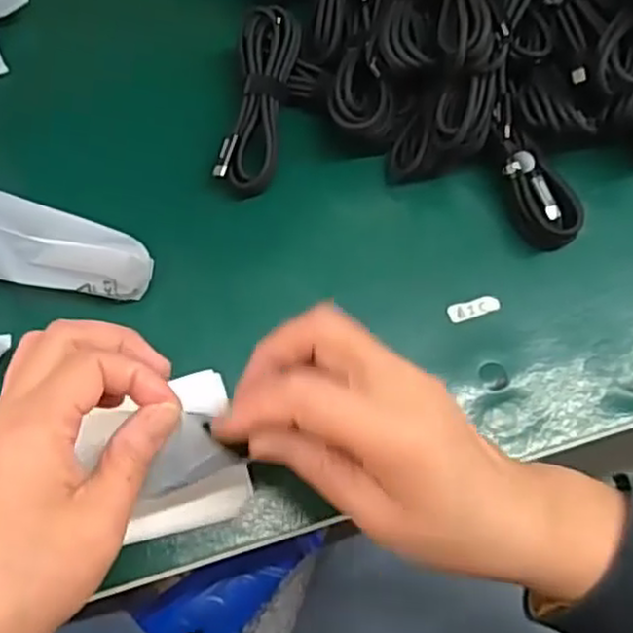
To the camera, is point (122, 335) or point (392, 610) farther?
point (392, 610)

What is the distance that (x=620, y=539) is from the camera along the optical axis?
0.293m

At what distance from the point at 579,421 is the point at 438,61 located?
209 millimetres

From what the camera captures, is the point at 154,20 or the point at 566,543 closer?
the point at 566,543

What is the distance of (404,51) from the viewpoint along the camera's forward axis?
1.314 feet

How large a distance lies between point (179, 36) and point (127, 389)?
32.2cm

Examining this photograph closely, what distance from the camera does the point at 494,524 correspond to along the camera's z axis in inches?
11.12

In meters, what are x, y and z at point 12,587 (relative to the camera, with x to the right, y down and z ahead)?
(-0.106, 0.094, 0.242)

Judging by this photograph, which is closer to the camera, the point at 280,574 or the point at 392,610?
the point at 392,610

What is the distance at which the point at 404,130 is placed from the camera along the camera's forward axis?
434mm

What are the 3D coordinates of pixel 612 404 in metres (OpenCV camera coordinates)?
(0.157, 0.047, 0.410)

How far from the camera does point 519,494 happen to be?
0.296 meters

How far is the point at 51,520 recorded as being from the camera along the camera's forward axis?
248mm

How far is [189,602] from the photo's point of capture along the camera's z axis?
0.554m

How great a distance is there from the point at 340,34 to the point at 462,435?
0.870ft

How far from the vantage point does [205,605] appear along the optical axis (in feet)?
1.817

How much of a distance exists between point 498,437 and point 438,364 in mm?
49

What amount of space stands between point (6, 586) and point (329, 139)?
12.20 inches

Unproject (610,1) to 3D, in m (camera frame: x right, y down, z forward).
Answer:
(0.165, -0.180, 0.425)

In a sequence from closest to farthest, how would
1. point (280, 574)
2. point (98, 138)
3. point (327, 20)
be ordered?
point (327, 20) → point (98, 138) → point (280, 574)

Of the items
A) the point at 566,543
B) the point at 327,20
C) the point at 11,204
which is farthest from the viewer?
the point at 327,20

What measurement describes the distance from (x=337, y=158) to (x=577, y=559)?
261 mm

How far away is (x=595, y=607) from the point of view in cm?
30.1
